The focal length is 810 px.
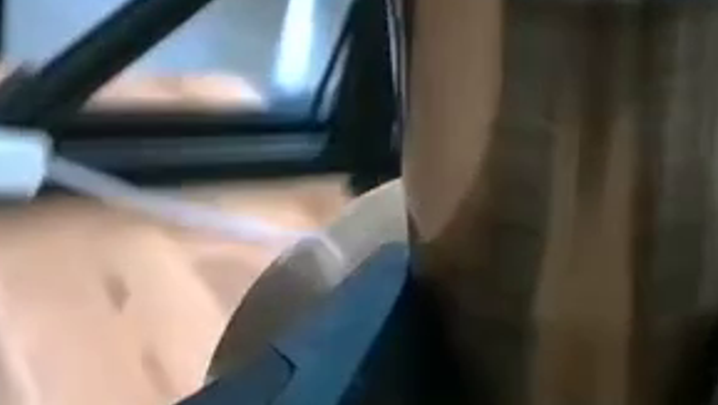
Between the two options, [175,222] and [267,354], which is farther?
[175,222]

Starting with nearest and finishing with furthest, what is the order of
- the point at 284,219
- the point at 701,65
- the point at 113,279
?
the point at 701,65, the point at 113,279, the point at 284,219

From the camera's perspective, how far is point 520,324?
7.8 centimetres

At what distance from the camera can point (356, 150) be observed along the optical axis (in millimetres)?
551

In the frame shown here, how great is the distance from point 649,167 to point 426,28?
2.3cm

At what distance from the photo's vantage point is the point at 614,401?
81mm

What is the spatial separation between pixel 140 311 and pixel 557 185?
1.134 feet

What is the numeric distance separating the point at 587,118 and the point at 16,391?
320 millimetres

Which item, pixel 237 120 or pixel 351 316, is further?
pixel 237 120

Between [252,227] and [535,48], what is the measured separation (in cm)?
42.3

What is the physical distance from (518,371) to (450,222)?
0.68 inches

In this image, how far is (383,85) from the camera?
0.54 meters

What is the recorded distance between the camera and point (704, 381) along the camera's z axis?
3.35 inches

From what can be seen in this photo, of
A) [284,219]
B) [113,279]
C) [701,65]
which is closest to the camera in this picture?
[701,65]

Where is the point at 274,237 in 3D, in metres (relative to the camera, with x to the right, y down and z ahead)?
(-0.045, 0.019, 0.475)

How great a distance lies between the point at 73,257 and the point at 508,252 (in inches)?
14.82

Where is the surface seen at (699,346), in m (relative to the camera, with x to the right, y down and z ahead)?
(0.036, 0.015, 0.081)

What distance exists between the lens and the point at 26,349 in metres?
0.36

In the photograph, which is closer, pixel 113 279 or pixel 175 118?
pixel 113 279

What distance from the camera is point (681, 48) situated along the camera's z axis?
0.199ft

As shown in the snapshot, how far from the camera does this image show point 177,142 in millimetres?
523

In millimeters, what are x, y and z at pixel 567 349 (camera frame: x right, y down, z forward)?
(21, 14, 78)

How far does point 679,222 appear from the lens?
0.232ft
